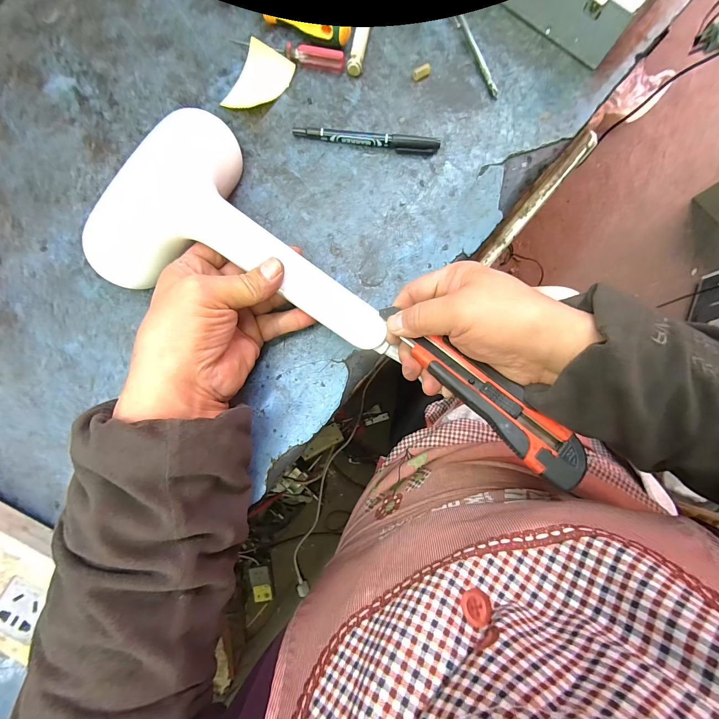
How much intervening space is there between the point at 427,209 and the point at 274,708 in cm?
37.0

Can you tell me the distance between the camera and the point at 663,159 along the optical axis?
119.7 centimetres

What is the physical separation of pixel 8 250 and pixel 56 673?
33.8 centimetres

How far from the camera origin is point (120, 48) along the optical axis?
1.053ft

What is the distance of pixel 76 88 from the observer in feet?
1.04

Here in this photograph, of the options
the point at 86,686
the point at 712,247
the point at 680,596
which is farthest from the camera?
the point at 712,247

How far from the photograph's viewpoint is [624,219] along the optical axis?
115.9cm

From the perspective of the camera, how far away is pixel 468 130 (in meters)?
0.31

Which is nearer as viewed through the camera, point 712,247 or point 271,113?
point 271,113

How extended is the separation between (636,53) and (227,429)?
1.670 ft

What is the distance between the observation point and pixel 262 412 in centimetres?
28.4

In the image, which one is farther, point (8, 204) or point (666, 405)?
point (8, 204)

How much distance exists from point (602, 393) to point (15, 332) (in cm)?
46.7

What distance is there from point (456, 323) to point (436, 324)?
1.5 centimetres

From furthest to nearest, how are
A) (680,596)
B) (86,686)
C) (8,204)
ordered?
(8,204)
(86,686)
(680,596)

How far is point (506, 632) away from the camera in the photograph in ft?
0.48

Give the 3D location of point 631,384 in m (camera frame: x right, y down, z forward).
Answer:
(0.153, 0.014, 0.184)

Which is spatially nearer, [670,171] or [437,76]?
[437,76]

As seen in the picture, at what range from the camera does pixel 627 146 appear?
1198mm

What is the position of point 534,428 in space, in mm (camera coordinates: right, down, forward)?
(127, 50, 237)

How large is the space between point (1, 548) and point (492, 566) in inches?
13.46

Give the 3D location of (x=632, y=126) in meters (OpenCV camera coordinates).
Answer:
(1.007, -0.858, 1.203)

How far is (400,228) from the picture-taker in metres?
0.30
